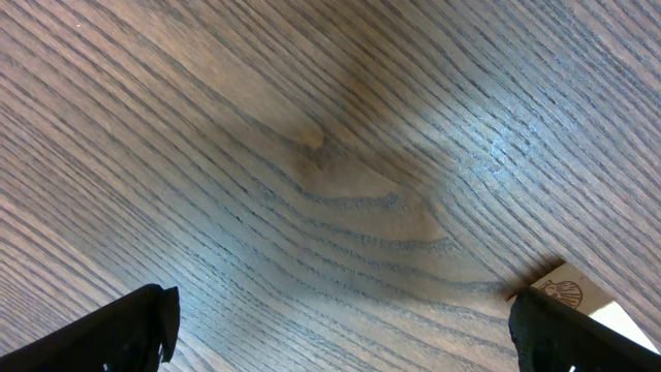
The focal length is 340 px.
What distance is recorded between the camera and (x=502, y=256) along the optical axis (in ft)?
0.474

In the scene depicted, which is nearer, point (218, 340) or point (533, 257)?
point (533, 257)

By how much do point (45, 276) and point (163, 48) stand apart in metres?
0.131

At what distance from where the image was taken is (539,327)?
80 mm

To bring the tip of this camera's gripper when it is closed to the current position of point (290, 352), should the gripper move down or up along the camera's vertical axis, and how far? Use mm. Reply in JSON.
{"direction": "down", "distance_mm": 48}

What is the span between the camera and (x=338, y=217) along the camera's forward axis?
0.147 meters

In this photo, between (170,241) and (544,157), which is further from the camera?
(170,241)

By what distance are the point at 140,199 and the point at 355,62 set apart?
0.114 m

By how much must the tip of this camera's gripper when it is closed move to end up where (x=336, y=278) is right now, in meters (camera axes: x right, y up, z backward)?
(0.003, -0.008, -0.059)

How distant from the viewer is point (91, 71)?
0.142m

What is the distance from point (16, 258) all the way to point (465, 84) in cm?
22.7

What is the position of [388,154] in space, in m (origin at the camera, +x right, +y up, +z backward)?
(0.023, 0.014, -0.139)

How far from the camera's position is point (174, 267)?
0.525ft

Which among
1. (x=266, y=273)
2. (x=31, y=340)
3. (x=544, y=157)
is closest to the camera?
(x=544, y=157)

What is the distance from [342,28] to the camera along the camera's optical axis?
129mm

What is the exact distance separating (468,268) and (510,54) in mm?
89

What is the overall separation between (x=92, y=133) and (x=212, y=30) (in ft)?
0.236

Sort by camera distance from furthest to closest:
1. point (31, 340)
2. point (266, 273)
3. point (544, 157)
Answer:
point (31, 340), point (266, 273), point (544, 157)

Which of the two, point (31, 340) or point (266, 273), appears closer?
point (266, 273)

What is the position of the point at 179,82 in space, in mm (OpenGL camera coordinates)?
(-64, 44, -139)

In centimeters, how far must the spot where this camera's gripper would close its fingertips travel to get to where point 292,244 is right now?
6.0

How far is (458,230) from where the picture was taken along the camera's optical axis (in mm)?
144

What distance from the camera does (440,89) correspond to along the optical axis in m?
0.131

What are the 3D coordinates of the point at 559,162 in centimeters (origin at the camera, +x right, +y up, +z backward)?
(9.1, 1.0, -13.3)

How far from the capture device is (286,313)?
6.32 inches

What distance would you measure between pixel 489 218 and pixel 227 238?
0.378ft

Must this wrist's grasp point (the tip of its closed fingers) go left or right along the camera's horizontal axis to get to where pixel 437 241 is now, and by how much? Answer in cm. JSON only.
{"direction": "right", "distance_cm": 4.7}
